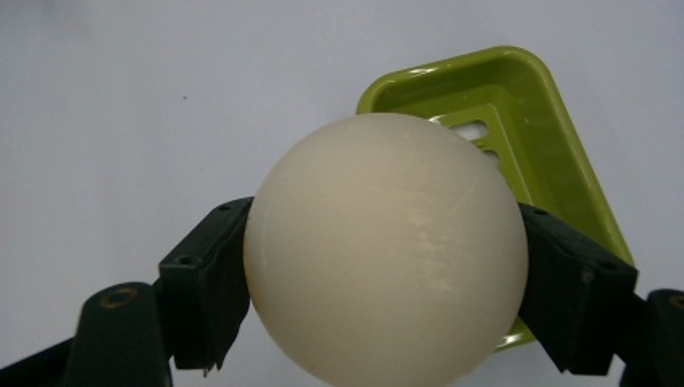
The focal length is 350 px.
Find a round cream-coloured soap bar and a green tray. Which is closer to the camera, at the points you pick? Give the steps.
Round cream-coloured soap bar: pixel (386, 245), depth ≈ 7.1 cm
Green tray: pixel (486, 92), depth ≈ 18.2 cm
Depths: 7.1 < 18.2
Closer to the camera: round cream-coloured soap bar
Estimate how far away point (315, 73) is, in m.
0.207
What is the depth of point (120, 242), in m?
0.189
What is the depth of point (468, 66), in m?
0.166
